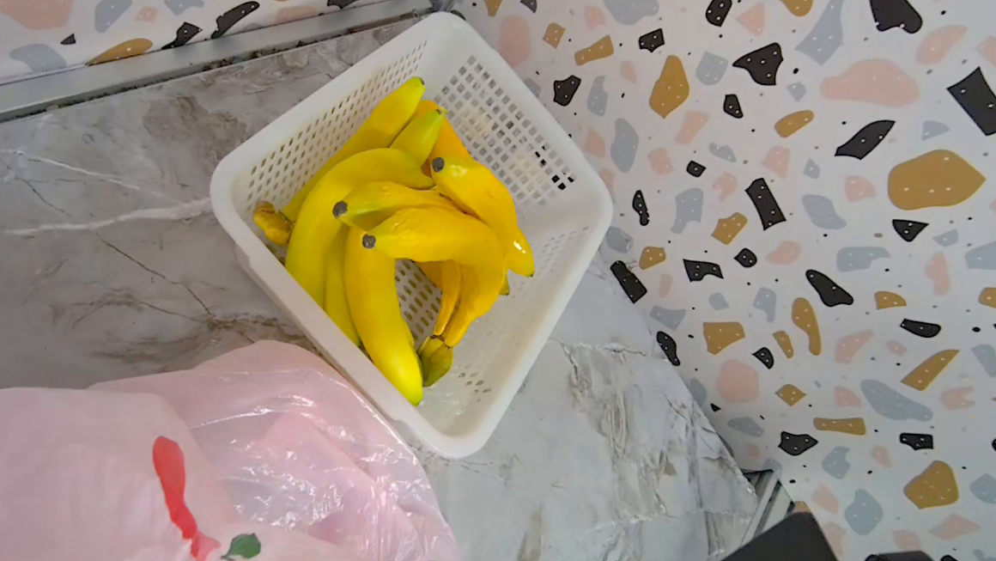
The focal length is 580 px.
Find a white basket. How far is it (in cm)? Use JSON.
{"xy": [493, 88], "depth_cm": 59.1}
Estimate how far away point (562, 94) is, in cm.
73.1
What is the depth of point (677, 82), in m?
0.64
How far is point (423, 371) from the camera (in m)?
0.49
